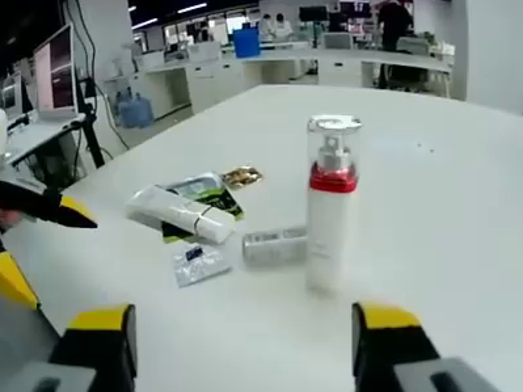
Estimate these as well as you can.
**Question:** Measure how far the white bottle seen at 332,189 and the white tube seen at 201,219 are from each other. Give it in centimeters. No need to be exact. Tell me briefly.
**Answer:** About 19 cm, straight-line.

**Question:** What gripper opening do I need for the white bottle seen at 332,189? Give it in centimeters. No need to be exact. Answer in a sentence.
**Answer:** My estimate is 3 cm.

**Question:** The white tube seen at 201,219 vs the white bottle seen at 332,189, which is nearer the lens? Tell me briefly.
**Answer:** Looks like the white bottle.

